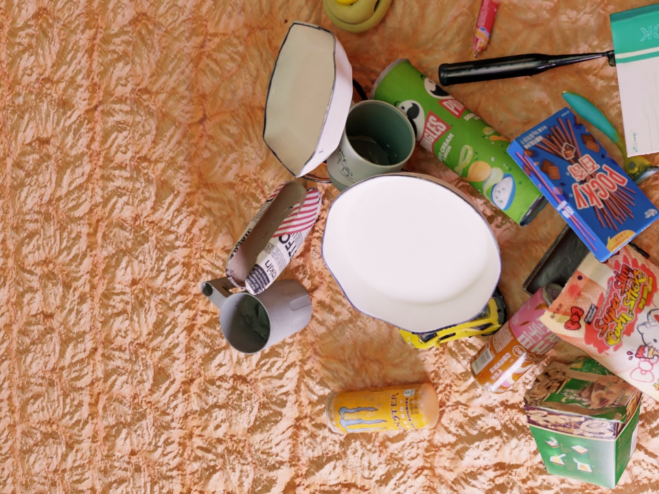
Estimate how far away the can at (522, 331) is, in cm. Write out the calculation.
Edges: (562, 287), (474, 377)
Real span ≈ 14.7 cm
Span in the image = √((562 - 474)² + (377 - 287)²) = 126 px
Focal length ≈ 630 px
Depth = focal length · real span / span in the image = 630 · 14.7 / 126 = 73.5 cm
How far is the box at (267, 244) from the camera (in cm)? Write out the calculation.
Edges: (314, 187), (240, 288)
Real span ≈ 16.3 cm
Span in the image = √((314 - 240)² + (288 - 187)²) = 125 px
Depth = focal length · real span / span in the image = 630 · 16.3 / 125 = 82.2 cm
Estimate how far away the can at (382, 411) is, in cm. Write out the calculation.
Edges: (326, 415), (438, 404)
Real span ≈ 15.0 cm
Span in the image = √((438 - 326)² + (415 - 404)²) = 113 px
Depth = focal length · real span / span in the image = 630 · 15.0 / 113 = 83.6 cm
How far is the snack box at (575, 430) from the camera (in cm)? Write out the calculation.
Edges: (585, 357), (586, 482)
Real span ≈ 14.0 cm
Span in the image = √((586 - 585)² + (482 - 357)²) = 125 px
Depth = focal length · real span / span in the image = 630 · 14.0 / 125 = 70.6 cm
